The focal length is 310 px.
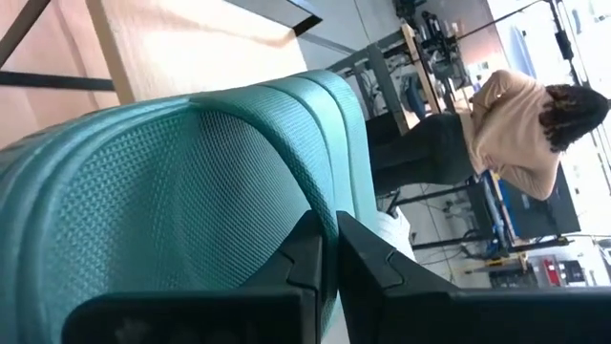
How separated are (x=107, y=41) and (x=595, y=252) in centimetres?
522.2

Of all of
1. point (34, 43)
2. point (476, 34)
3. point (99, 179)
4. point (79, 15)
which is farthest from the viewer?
point (476, 34)

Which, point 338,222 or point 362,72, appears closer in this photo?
point 338,222

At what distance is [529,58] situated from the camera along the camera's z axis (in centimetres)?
354.1

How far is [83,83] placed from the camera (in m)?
0.28

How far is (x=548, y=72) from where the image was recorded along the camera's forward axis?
3.38 m

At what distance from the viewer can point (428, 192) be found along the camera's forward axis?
3.25m

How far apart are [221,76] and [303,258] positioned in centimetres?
16.6

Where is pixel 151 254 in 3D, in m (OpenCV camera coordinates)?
(-0.050, 0.027, 0.100)

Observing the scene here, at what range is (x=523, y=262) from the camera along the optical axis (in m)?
4.19

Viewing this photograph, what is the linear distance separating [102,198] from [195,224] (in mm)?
32

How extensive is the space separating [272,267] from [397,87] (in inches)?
124.11

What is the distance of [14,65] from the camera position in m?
0.24

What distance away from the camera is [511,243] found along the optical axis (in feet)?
8.81

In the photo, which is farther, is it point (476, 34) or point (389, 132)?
point (476, 34)

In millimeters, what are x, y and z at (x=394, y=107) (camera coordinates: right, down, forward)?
(814, -567, 2817)

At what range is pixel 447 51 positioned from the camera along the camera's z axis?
2985 millimetres
